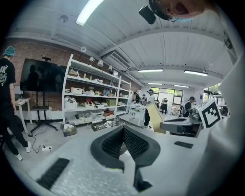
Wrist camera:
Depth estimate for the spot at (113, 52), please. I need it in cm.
188.2 centimetres.
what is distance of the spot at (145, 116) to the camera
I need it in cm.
It's roughly 222.8 centimetres from the lens.
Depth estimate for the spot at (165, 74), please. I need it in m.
Roughly 3.300 metres from the viewpoint.
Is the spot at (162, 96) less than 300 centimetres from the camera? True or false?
False.
